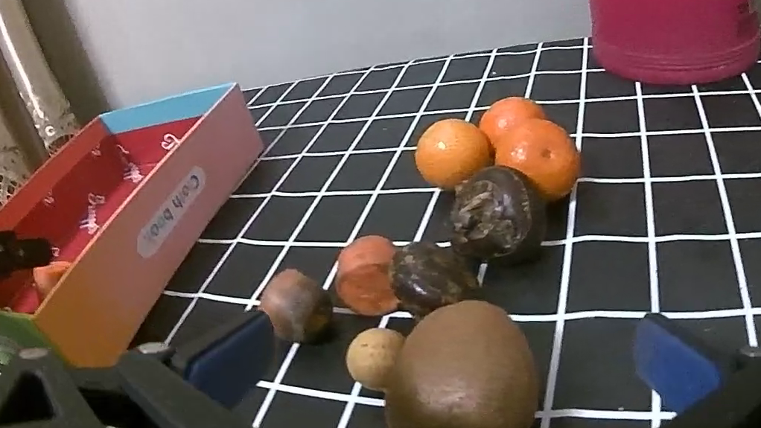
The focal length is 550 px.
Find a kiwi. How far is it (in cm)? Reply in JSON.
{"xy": [462, 387], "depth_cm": 15.5}
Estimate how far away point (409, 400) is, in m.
0.158
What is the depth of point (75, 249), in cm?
35.3
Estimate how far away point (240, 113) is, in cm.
38.4
